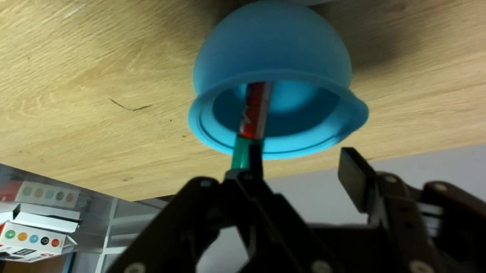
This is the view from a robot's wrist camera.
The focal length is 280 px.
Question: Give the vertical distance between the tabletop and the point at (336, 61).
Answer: Its height is 6.6 cm.

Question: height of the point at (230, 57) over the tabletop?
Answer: Its height is 6.7 cm.

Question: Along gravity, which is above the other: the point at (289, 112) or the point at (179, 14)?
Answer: The point at (289, 112) is higher.

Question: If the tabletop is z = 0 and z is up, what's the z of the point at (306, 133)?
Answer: It's 7.2 cm up.

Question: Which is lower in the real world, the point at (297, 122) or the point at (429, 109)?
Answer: The point at (429, 109) is lower.

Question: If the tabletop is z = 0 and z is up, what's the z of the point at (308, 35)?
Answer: Its height is 5.7 cm.

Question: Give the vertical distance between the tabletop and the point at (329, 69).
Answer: Its height is 7.3 cm.

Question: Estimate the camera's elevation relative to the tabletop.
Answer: It's 16.3 cm up.

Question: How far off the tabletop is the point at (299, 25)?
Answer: Its height is 5.2 cm.

